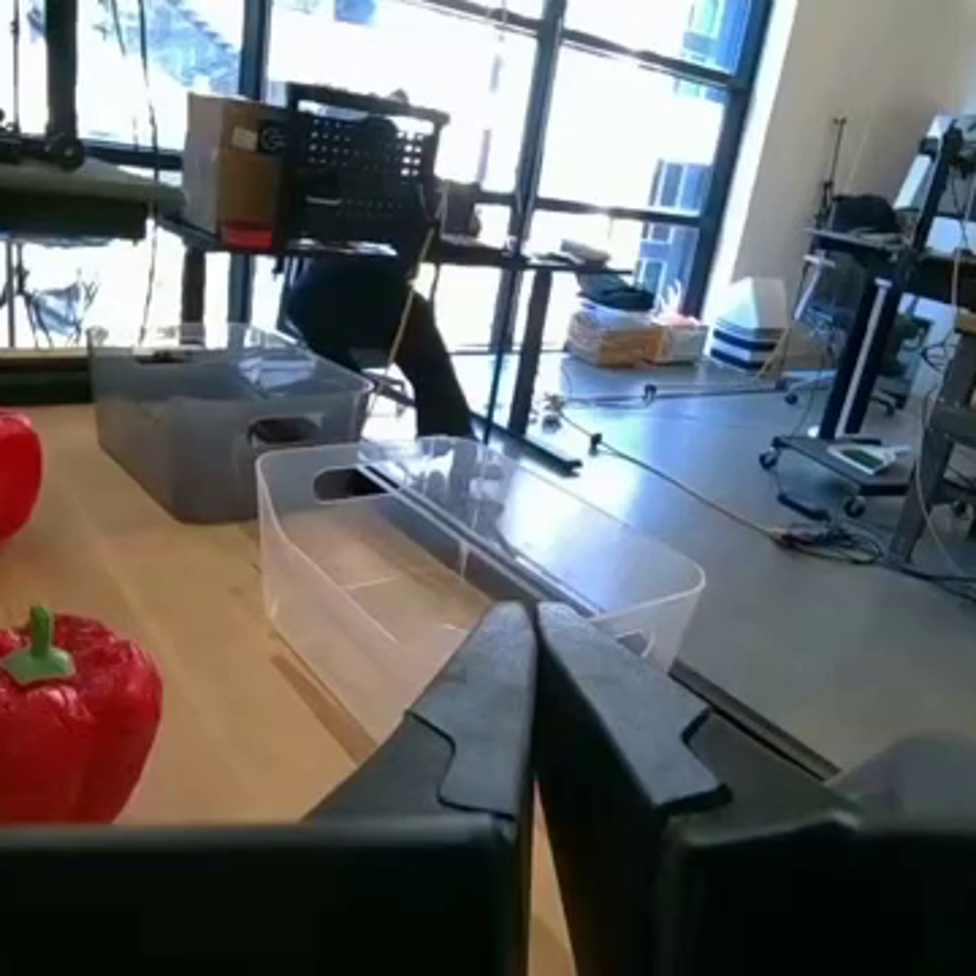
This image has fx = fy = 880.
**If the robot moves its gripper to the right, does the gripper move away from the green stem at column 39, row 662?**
Yes.

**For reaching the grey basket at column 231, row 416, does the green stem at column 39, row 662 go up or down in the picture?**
up

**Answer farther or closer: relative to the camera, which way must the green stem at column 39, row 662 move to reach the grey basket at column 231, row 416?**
farther

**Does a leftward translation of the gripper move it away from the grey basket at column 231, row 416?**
No.

